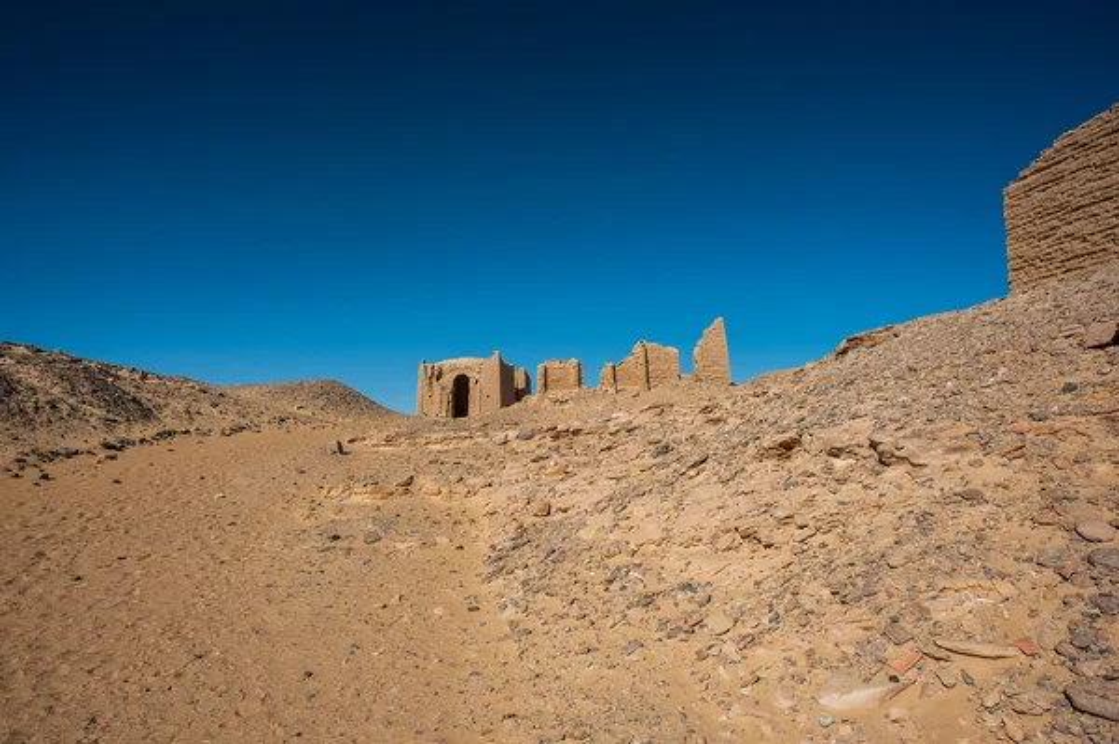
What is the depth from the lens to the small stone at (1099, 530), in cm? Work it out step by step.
Opposite edges: (1074, 528), (1118, 531)
Real size across the line of sight ≈ 35.4 cm
Apparent size = √((1118 - 1074)² + (531 - 528)²) = 44 px
Focal length ≈ 570 px
Depth = focal length · real size / apparent size = 570 · 35.4 / 44 = 458.6 cm
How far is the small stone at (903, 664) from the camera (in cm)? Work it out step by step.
Opposite edges: (888, 673), (921, 652)
Real size across the line of sight ≈ 29.4 cm
Apparent size = √((921 - 888)² + (673 - 652)²) = 39 px
Depth = focal length · real size / apparent size = 570 · 29.4 / 39 = 429.7 cm
